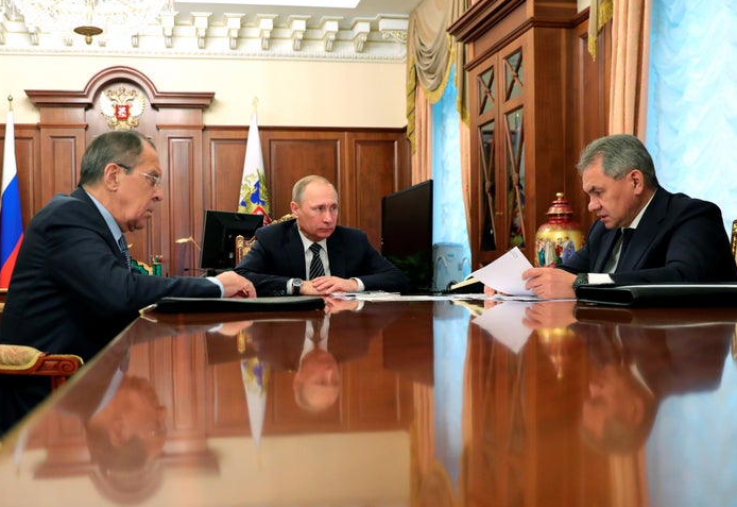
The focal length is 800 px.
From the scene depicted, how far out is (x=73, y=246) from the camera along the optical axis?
2.26m

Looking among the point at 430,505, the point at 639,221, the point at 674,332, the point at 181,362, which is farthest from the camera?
the point at 639,221

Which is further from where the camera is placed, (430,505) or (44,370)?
(44,370)

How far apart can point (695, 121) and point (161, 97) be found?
5.94 m

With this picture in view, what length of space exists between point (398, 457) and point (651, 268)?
8.01 feet

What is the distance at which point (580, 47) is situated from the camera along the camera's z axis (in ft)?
15.3

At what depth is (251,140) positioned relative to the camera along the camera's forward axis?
8.42 m

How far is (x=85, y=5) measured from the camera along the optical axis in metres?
5.80

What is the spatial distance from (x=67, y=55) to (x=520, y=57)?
5.34 m

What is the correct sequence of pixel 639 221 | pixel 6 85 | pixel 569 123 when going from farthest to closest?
1. pixel 6 85
2. pixel 569 123
3. pixel 639 221

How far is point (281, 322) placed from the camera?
4.87 feet

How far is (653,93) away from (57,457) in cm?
415

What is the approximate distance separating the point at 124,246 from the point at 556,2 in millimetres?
3151

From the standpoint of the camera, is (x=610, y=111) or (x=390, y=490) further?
(x=610, y=111)

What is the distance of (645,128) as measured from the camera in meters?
3.89

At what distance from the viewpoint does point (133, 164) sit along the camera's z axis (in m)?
2.65

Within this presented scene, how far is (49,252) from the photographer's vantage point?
7.46 feet

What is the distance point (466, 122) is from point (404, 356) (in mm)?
5498

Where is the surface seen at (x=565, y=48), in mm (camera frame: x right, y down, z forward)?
(1165, -1213, 4708)

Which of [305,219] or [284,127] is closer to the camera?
[305,219]

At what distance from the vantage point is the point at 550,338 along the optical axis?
1.04 metres

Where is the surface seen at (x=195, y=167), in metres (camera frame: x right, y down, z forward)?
(-1.84, -0.92, 8.48)

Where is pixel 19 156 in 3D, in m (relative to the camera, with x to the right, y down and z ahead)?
(-3.60, -1.00, 8.20)
